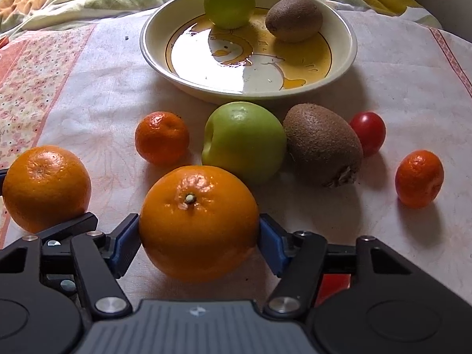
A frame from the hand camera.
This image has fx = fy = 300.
Prompt: How wide do my fingers need to spread to hold the small mandarin?
(1) 0.071 metres
(2) 0.037 metres
(3) 0.136 metres
Response: (2)

Prompt: Compute the depth of the pale tablecloth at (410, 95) in camera coordinates.
(1) 0.103 metres
(2) 0.225 metres
Response: (2)

Prompt: How much is the distance from the small mandarin at (161, 137) to the small red fruit at (368, 132)?
(1) 0.142 metres
(2) 0.035 metres
(3) 0.070 metres
Response: (1)

